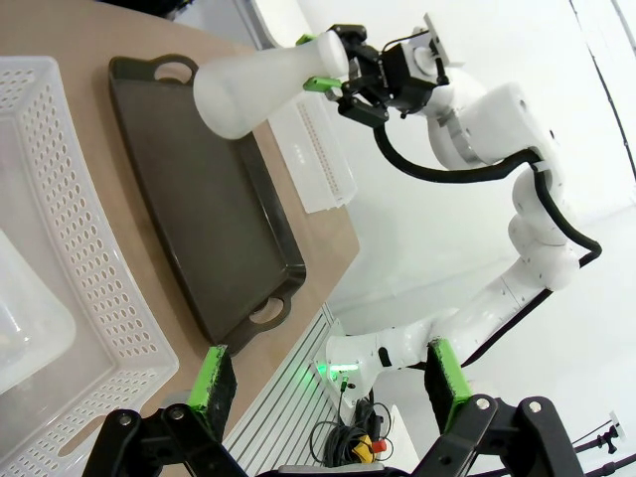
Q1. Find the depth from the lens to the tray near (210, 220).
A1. 18.7 in

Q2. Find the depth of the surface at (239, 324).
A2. 18.5 in

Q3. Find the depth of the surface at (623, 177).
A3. 51.3 in

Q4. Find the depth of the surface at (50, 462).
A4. 6.7 in

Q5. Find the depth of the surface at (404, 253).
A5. 69.6 in

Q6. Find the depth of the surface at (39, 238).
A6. 9.8 in

